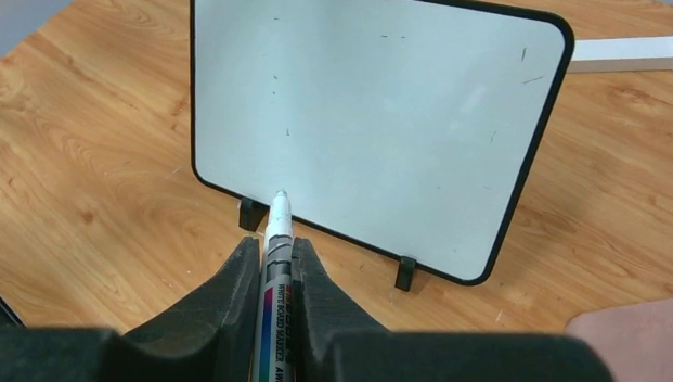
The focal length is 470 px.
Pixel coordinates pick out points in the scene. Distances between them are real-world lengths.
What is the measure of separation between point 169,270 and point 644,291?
1.371 feet

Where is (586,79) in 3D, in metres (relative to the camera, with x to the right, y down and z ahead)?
(0.265, -0.118, 0.516)

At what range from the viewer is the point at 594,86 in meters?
0.51

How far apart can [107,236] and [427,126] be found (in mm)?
346

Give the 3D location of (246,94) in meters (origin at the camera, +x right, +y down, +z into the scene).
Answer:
(-0.079, -0.083, 0.400)

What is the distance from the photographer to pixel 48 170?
525 millimetres

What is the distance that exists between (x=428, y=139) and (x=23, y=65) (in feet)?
1.98

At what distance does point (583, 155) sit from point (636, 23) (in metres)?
0.20

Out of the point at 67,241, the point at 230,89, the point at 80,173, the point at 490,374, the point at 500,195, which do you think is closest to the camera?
the point at 490,374

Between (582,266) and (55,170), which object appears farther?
(55,170)

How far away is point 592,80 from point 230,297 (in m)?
0.53

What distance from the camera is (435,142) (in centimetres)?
35.1

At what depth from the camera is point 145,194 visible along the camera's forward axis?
1.624 ft

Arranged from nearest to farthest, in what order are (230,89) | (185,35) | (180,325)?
(180,325) → (230,89) → (185,35)

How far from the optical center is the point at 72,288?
0.45m

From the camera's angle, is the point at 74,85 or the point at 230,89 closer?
the point at 230,89

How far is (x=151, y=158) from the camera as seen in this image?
519 mm

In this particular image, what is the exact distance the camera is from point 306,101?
38.0 centimetres

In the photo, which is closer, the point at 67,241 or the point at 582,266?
the point at 582,266

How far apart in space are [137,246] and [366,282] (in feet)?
0.78

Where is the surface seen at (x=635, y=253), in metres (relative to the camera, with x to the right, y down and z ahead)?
(0.254, 0.053, 0.417)

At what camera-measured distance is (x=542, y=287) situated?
0.41m

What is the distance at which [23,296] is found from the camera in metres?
0.45
